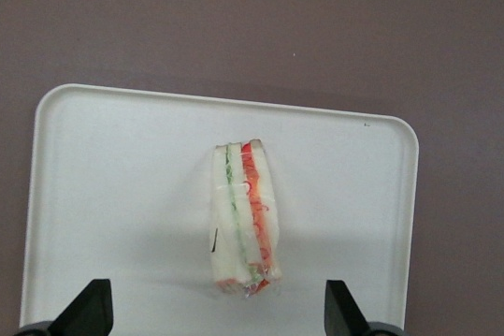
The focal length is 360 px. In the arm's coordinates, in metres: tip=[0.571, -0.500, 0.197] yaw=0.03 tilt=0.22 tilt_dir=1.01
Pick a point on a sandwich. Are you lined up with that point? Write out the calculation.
Sandwich: at (244, 220)
Going straight down, the gripper lands at: (211, 229)
Error right in the picture: about 0.025 m
Error up in the picture: about 0.012 m
Picture right, in the arm's axes = (cos(yaw), sin(yaw)) = (cos(0.03), sin(0.03)) = (1.000, 0.030)
Picture up, in the arm's axes = (-sin(yaw), cos(yaw)) = (-0.030, 1.000)
Move = error right * picture right + error up * picture up = 0.025 * (1.000, 0.030) + 0.012 * (-0.030, 1.000) = (0.025, 0.013) m
Target = tip + move = (0.571, -0.500) + (0.025, 0.013) = (0.596, -0.487) m
Distance to move = sqrt(0.025^2 + 0.013^2) = 0.028 m
Lined up (within 0.02 m)? 0.028 >= 0.02, so no
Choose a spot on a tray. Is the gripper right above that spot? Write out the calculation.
Tray: at (114, 182)
Going straight down, the gripper lands at: (211, 229)
Error right in the picture: about -0.091 m
Error up in the picture: about 0.043 m
Picture right, in the arm's axes = (cos(yaw), sin(yaw)) = (cos(0.03), sin(0.03)) = (1.000, 0.030)
Picture up, in the arm's axes = (-sin(yaw), cos(yaw)) = (-0.030, 1.000)
Move = error right * picture right + error up * picture up = -0.091 * (1.000, 0.030) + 0.043 * (-0.030, 1.000) = (-0.092, 0.040) m
Target = tip + move = (0.571, -0.500) + (-0.092, 0.040) = (0.479, -0.460) m
Distance to move = sqrt((-0.092)^2 + 0.040^2) = 0.100 m
Lined up (within 0.02 m)? 0.100 >= 0.02, so no
